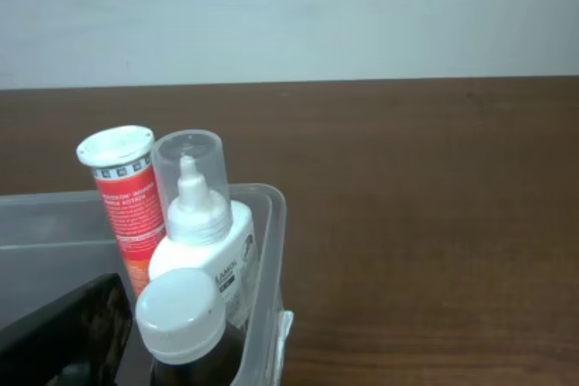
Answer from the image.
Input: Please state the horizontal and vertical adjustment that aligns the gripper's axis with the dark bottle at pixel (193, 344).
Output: Left by 0.055m, then down by 0.065m
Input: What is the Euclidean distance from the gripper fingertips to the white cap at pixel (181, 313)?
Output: 0.094m
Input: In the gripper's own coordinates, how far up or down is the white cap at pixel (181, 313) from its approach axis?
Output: Down by 0.055m
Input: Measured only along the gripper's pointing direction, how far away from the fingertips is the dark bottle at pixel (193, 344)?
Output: 0.043m
